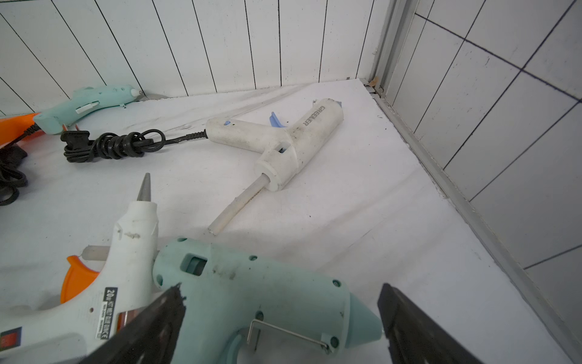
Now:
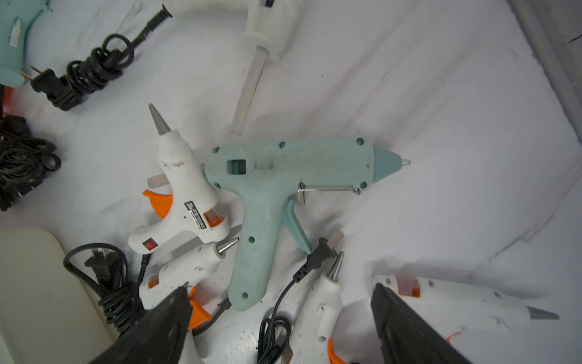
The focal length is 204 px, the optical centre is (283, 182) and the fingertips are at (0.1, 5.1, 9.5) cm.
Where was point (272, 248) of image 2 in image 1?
out of view
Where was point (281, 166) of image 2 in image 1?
[243, 280]
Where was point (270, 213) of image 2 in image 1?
[205, 344]
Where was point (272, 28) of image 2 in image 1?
[278, 165]
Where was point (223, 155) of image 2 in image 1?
[187, 247]
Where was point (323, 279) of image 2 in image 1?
out of view
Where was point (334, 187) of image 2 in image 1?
[298, 333]
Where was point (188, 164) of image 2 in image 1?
[144, 240]
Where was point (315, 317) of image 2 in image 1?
out of view
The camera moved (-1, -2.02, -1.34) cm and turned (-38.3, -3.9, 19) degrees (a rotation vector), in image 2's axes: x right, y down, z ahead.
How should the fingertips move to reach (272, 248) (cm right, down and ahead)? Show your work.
In image 1: out of view, so can't triangulate
Depth by eye ≈ 18.0 cm
Right of the camera ≈ -1.0 cm
Down from the camera ≈ 5.5 cm
From the fingertips = (right, down, depth) - fingertips = (-1.0, 5.5, 18.0) - (0.1, 5.1, 9.5) = (-1.1, 0.4, 8.5) cm
Between the fingers? no
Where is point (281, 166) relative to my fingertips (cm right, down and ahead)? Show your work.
In image 1: (243, 280)
Lens distortion: small, but non-square pixels can throw off triangulation
Depth by eye ≈ 16.6 cm
Right of the camera ≈ -0.2 cm
Down from the camera ≈ -1.1 cm
From the fingertips = (right, down, depth) - fingertips = (-0.2, -1.1, 16.6) - (0.1, 5.1, 9.5) = (-0.3, -6.2, 7.1) cm
Between the fingers? no
